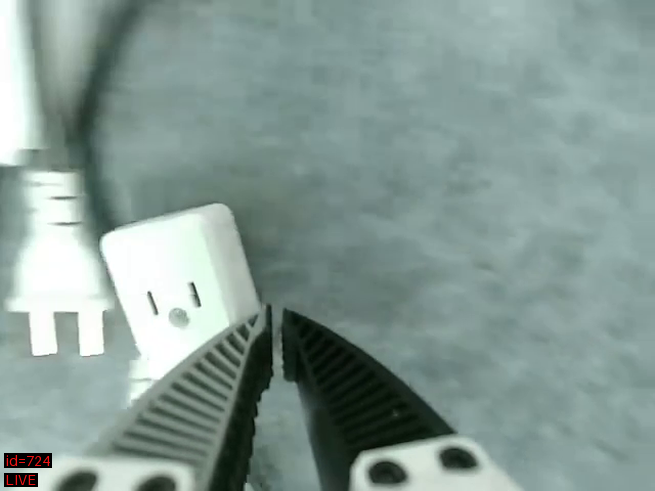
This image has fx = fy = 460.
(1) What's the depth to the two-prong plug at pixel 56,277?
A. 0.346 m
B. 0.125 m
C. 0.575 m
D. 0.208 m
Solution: B. 0.125 m
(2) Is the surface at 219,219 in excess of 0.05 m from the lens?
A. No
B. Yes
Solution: B. Yes
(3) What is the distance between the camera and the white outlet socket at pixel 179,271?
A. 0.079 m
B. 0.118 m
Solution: B. 0.118 m
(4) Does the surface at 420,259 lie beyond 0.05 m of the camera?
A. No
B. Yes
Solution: B. Yes
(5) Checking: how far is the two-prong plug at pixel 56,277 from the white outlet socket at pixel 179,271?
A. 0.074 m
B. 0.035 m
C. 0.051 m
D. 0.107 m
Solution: B. 0.035 m
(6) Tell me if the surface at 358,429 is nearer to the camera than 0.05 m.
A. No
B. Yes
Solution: A. No
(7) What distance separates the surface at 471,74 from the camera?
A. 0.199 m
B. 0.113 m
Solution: B. 0.113 m
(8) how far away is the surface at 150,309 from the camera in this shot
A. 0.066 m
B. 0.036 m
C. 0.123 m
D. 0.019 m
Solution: C. 0.123 m
